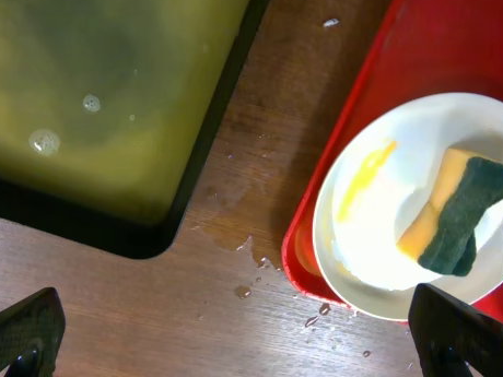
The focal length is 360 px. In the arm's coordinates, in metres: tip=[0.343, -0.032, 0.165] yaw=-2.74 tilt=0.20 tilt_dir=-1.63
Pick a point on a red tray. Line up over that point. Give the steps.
Red tray: at (465, 33)
Spot straight below the gripper: (217, 161)
Gap right in the image ≈ 0.174 m
Gap up in the image ≈ 0.091 m
Image right, in the arm's axes = (cos(yaw), sin(yaw)) = (cos(-2.74), sin(-2.74)) = (-0.920, -0.391)
Image up, in the arm's axes = (-sin(yaw), cos(yaw)) = (0.391, -0.920)
Move = gap right × image right + gap up × image up = 0.174 × (-0.920, -0.391) + 0.091 × (0.391, -0.920) = (-0.124, -0.152) m
Goal = tip + move = (0.343, -0.032) + (-0.124, -0.152) = (0.219, -0.184) m
Length of the move = √((-0.124)² + (-0.152)²) = 0.196 m
Lined up before moving (within 0.02 m)? 0.196 ≥ 0.02, so no
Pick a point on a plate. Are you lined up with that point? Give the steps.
Plate: at (463, 120)
Spot straight below the gripper: (217, 161)
Gap right in the image ≈ 0.185 m
Gap up in the image ≈ 0.030 m
Image right, in the arm's axes = (cos(yaw), sin(yaw)) = (cos(-2.74), sin(-2.74)) = (-0.920, -0.391)
Image up, in the arm's axes = (-sin(yaw), cos(yaw)) = (0.391, -0.920)
Move = gap right × image right + gap up × image up = 0.185 × (-0.920, -0.391) + 0.030 × (0.391, -0.920) = (-0.158, -0.100) m
Goal = tip + move = (0.343, -0.032) + (-0.158, -0.100) = (0.185, -0.132) m
Length of the move = √((-0.158)² + (-0.100)²) = 0.187 m
Lined up (within 0.02 m)? 0.187 ≥ 0.02, so no
